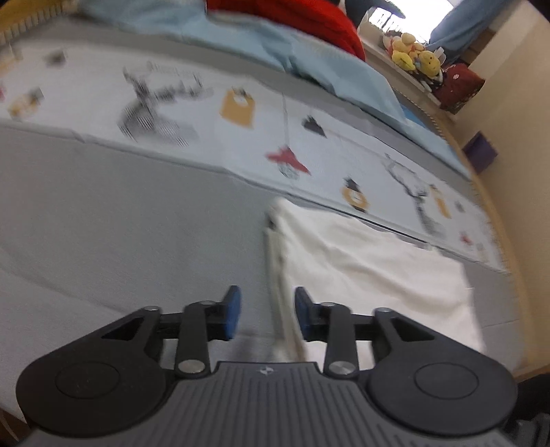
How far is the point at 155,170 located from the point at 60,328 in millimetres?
218

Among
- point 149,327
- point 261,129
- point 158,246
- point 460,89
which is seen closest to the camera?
point 149,327

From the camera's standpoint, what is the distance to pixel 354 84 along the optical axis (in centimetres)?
68.9

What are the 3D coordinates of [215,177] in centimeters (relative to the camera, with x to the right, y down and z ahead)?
(-7.2, -7.3, 33.1)

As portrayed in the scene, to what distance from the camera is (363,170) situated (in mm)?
517

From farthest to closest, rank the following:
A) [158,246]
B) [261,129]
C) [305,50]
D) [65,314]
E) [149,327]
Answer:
1. [305,50]
2. [261,129]
3. [158,246]
4. [65,314]
5. [149,327]

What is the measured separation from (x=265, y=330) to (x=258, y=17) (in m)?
0.822

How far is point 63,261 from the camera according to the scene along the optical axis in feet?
0.639

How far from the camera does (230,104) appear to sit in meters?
0.436

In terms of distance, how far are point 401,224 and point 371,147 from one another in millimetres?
239

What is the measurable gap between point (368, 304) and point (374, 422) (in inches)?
11.98

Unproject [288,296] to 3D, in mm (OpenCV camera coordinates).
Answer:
(22, 72, 282)

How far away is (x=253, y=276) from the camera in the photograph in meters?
0.283

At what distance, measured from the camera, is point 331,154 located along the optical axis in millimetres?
491

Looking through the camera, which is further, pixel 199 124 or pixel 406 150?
pixel 406 150

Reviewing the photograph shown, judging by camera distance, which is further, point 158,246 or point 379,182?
point 379,182

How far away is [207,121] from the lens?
385 mm

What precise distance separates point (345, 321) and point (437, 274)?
45.1 cm

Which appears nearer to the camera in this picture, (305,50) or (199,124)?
(199,124)

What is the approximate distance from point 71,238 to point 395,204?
0.567m

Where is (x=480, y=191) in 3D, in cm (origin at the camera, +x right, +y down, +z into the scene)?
(103.3, -20.2, 93.0)

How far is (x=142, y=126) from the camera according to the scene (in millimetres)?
323

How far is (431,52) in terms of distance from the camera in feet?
3.404
